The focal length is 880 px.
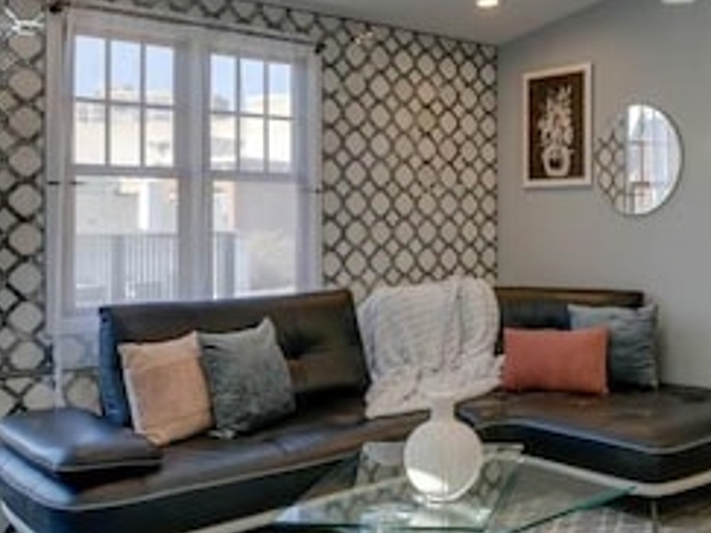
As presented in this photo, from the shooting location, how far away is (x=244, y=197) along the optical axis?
462cm

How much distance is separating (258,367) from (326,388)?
0.49 metres

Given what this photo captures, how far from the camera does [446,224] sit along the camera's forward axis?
540 cm

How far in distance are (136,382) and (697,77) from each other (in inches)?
121

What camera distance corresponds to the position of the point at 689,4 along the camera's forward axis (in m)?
4.37

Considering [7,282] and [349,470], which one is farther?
[7,282]

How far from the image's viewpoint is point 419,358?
464 centimetres

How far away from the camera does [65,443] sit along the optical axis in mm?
3265

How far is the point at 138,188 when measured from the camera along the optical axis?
14.1ft

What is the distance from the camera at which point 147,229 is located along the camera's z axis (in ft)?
14.3

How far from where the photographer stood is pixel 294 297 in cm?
449

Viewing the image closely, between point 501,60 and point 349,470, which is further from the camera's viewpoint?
point 501,60

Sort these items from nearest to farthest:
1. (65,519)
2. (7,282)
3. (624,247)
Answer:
(65,519) < (7,282) < (624,247)

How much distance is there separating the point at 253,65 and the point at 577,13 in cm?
193

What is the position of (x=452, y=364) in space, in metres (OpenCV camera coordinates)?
(0.53, 0.51, 4.69)

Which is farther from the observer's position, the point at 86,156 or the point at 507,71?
the point at 507,71

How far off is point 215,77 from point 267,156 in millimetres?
487

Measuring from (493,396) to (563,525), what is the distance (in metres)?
0.80

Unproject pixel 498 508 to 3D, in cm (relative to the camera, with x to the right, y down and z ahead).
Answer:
(45, 72, 269)

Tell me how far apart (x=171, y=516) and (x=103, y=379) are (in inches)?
36.4

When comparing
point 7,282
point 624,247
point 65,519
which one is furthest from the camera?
point 624,247

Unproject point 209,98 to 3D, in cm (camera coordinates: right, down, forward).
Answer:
(-70, -85, 448)

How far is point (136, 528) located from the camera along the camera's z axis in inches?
124
